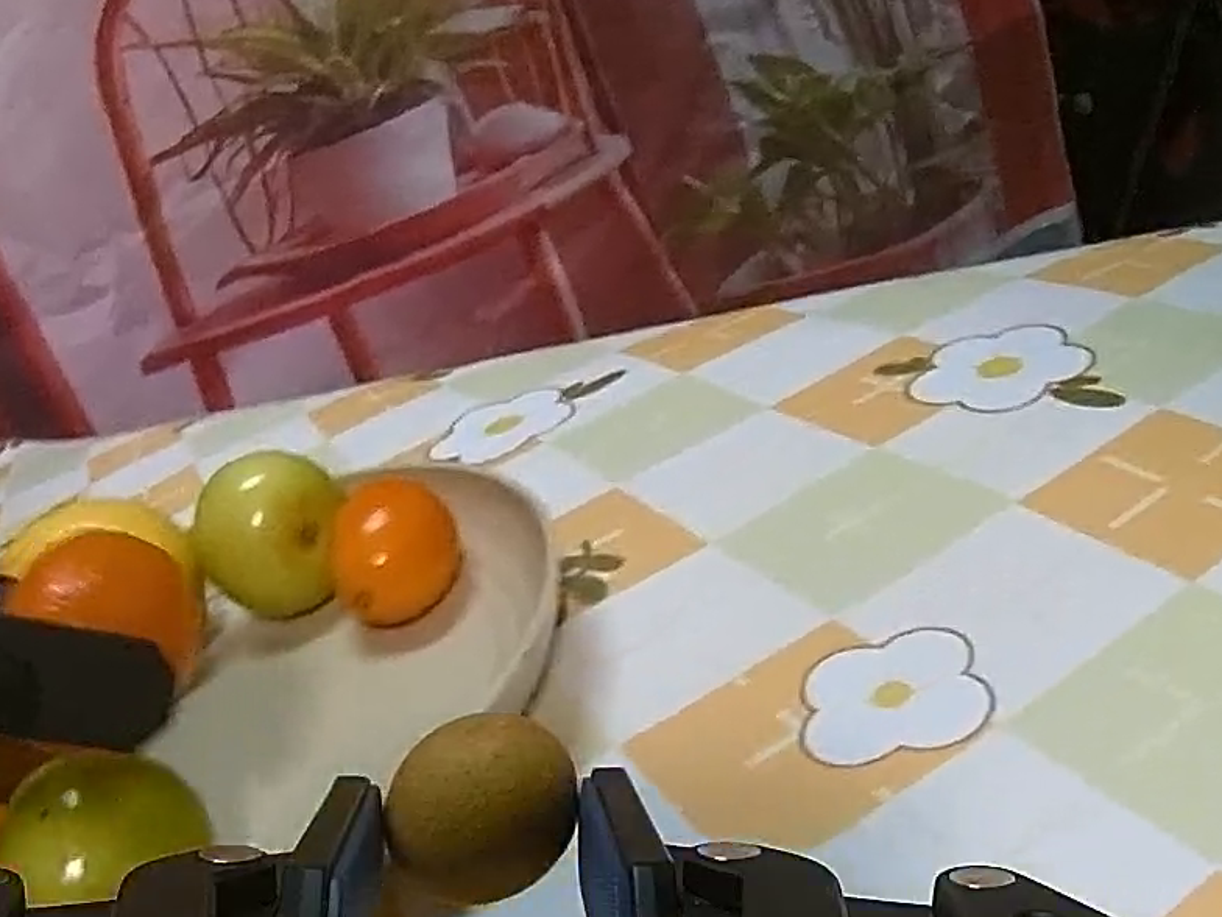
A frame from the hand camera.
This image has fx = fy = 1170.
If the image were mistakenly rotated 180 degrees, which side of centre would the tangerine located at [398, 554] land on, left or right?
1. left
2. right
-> 2
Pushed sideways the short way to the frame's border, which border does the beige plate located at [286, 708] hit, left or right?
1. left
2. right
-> 1
